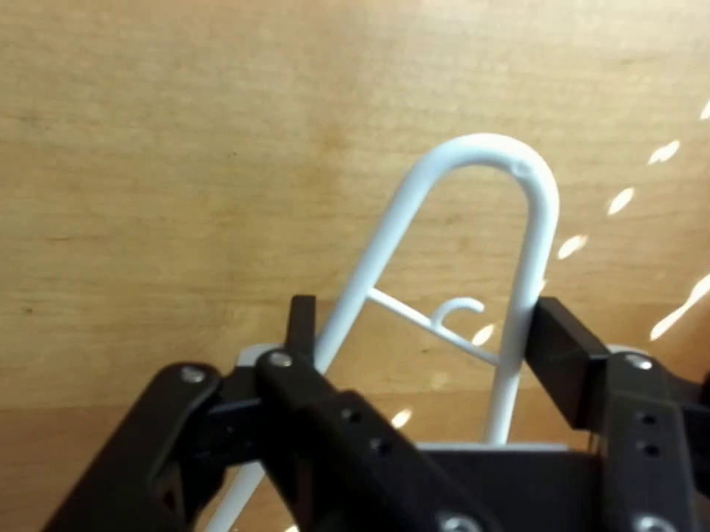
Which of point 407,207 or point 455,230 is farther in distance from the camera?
point 455,230

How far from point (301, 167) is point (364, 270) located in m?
0.071

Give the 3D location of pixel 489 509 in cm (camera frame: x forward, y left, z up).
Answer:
(8.3, -2.0, -3.7)

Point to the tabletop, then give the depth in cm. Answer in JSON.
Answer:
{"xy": [65, 222], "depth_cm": 19.2}

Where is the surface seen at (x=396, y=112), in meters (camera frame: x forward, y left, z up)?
(0.214, -0.016, 0.060)

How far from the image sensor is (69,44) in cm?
17.4

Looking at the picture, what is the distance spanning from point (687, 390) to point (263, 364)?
0.306 feet

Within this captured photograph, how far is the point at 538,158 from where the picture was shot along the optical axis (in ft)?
0.485

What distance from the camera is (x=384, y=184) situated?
22.2cm

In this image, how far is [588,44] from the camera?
0.227 m

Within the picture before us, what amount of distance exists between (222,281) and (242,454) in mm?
110

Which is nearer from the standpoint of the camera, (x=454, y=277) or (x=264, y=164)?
(x=264, y=164)

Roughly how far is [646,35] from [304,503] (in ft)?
0.758

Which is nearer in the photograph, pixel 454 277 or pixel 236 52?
pixel 236 52

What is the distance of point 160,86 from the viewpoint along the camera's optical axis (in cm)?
18.6

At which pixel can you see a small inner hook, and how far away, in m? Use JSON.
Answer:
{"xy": [455, 303], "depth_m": 0.246}

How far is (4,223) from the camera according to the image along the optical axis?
7.32 inches

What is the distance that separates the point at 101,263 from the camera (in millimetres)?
200

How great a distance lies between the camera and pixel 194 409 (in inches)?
4.00
